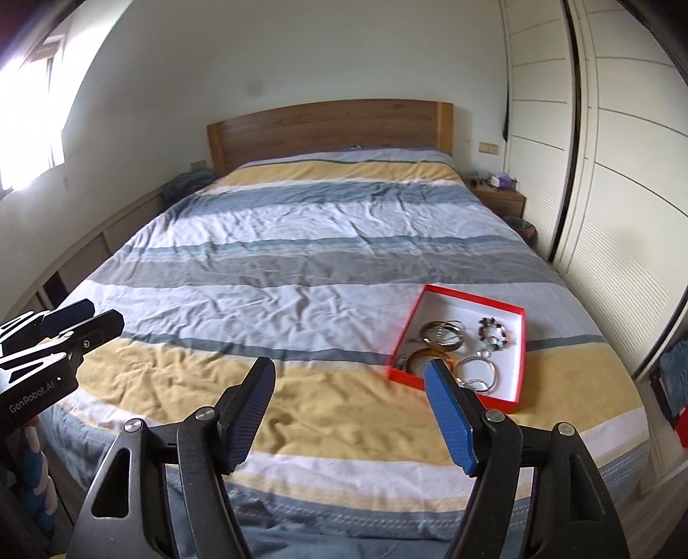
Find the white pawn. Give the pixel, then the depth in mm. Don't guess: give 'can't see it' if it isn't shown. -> can't see it
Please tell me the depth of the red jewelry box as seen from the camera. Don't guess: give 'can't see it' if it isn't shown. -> The camera is separated from the red jewelry box by 385 millimeters.
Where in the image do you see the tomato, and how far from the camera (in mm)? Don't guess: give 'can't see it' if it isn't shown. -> can't see it
